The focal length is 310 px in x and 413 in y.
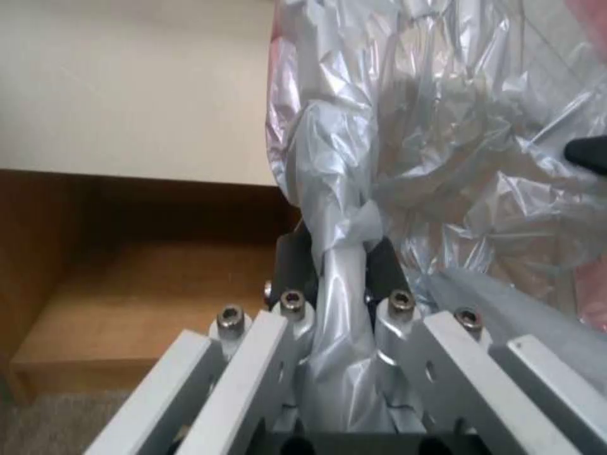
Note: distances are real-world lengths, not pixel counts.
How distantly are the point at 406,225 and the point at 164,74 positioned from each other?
217 mm

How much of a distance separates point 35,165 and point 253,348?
311 millimetres

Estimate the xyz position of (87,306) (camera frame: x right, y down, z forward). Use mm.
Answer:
(-318, 89, 449)

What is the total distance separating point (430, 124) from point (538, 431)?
12.1cm

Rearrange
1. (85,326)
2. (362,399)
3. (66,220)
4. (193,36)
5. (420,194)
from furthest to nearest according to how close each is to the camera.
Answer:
(66,220), (85,326), (193,36), (420,194), (362,399)

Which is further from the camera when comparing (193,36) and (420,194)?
(193,36)

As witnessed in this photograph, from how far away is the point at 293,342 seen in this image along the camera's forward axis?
0.096 m

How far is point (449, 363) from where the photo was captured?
79 mm

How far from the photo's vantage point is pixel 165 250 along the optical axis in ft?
1.775

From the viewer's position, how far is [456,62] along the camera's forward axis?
0.512 ft

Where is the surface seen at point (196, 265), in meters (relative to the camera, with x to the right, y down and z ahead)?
(-0.183, 0.050, 0.528)

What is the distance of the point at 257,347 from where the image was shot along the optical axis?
0.082 metres

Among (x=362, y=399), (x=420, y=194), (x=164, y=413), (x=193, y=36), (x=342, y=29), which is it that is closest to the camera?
(x=164, y=413)

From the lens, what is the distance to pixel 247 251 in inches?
22.18

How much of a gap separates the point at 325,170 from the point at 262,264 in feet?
1.464

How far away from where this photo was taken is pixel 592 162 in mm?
164

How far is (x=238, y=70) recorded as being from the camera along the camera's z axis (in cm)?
26.6

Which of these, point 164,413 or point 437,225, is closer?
point 164,413

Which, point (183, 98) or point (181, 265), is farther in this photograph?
point (181, 265)

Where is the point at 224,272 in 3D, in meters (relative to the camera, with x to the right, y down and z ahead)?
(-0.136, 0.059, 0.525)

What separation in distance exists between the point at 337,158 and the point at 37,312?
51.2 centimetres

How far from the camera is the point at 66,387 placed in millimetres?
418

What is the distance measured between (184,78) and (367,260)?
0.712ft
